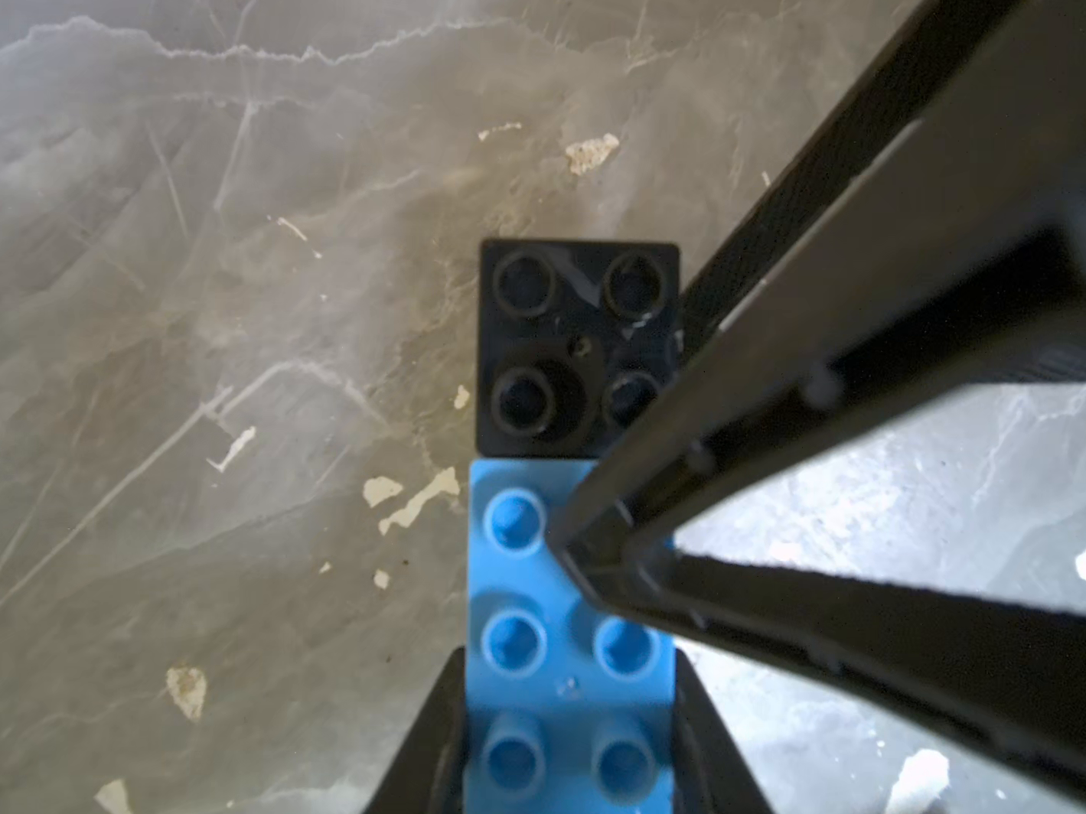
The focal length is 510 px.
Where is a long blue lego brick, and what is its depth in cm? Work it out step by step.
Location: (571, 674)
Edges: (466, 659), (674, 661)
Apparent size = sqrt((674 - 466)^2 + (661 - 659)^2) = 208 px
True size ≈ 3.1 cm
Depth = focal length * true size / apparent size = 510 * 3.1 / 208 = 7.6 cm
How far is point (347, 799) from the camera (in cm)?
12.9
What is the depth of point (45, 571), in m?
0.129
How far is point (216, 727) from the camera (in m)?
0.128
